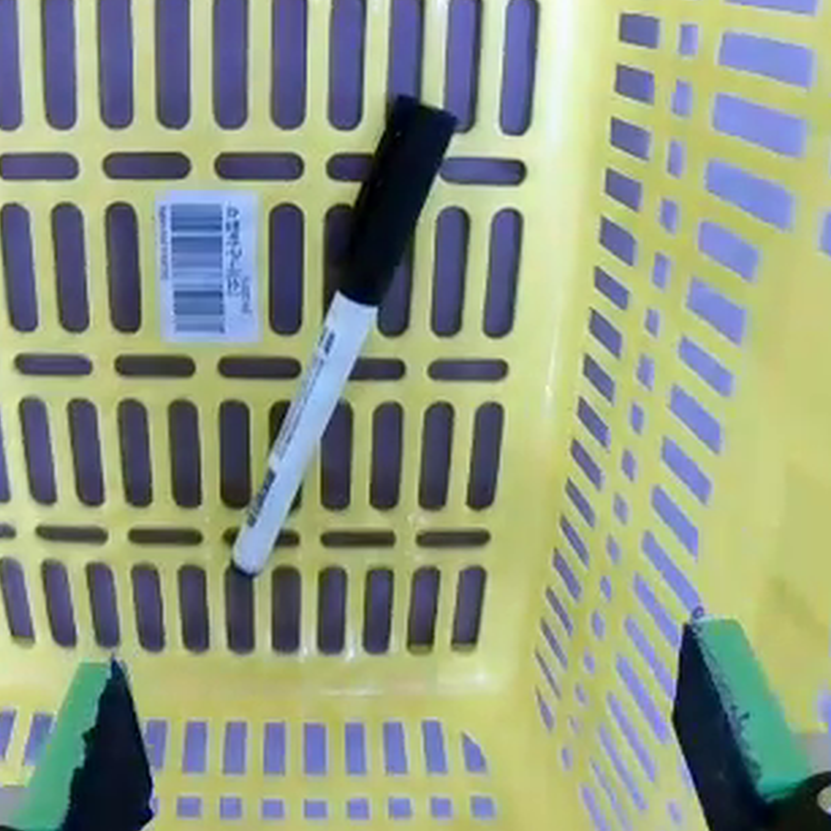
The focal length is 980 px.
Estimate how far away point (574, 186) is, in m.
0.236
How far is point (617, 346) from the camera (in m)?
0.224
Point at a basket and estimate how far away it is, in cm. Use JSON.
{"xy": [799, 319], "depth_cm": 15.1}
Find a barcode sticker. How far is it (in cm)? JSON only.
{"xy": [207, 232], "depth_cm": 23.8}
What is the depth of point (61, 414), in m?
0.257
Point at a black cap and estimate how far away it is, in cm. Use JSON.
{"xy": [414, 142], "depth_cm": 22.0}
